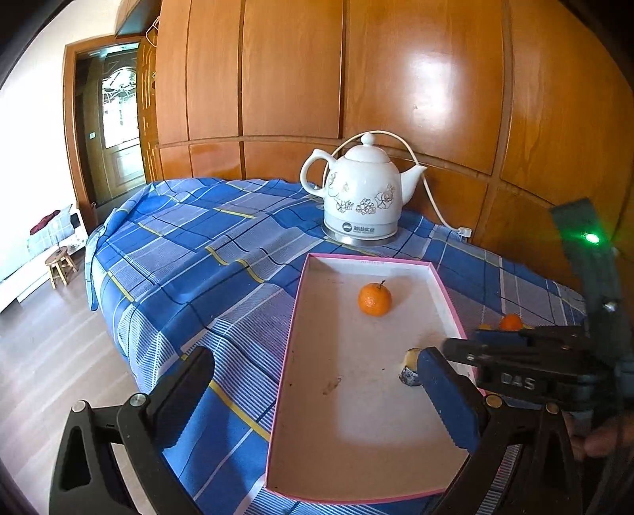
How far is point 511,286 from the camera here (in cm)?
35.5

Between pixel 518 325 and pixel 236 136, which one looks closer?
pixel 518 325

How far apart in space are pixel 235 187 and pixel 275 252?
0.43 m

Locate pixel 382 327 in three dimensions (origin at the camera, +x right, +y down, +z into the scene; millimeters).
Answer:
(80, 60, 276)

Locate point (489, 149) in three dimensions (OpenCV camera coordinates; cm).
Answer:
(37.0, -27.0, 36.7)

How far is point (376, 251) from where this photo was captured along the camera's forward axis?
415mm

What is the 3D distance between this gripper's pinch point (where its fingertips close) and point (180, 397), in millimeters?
78

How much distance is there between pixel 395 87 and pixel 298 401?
61.0 centimetres

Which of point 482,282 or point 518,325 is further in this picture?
point 482,282

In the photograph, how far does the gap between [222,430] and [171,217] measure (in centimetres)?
56.6

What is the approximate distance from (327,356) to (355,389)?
0.155ft

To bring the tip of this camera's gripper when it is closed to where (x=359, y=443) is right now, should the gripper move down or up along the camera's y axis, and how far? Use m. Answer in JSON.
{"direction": "down", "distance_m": 0.107}

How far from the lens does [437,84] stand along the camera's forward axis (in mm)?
351

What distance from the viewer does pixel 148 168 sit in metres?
1.98

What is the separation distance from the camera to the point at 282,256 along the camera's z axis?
1.307ft

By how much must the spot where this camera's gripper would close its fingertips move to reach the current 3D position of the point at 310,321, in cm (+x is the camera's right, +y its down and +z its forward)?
(-0.6, 1.8, 15.2)

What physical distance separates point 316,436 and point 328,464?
0.03 meters

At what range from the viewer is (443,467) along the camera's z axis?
0.462 ft

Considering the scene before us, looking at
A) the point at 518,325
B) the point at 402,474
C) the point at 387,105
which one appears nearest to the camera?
the point at 402,474

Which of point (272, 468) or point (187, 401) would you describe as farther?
point (272, 468)

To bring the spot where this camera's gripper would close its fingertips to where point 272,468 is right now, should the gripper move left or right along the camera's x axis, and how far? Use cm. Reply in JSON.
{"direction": "left", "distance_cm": 3.4}

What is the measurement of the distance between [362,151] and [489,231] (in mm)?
354

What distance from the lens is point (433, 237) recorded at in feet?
1.57

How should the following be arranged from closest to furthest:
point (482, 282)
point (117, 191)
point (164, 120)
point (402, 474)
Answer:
point (402, 474) → point (482, 282) → point (164, 120) → point (117, 191)

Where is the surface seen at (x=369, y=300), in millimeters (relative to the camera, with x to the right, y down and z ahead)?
(62, 27, 279)

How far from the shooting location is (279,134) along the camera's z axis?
0.64m

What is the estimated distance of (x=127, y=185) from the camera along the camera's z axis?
2.83 metres
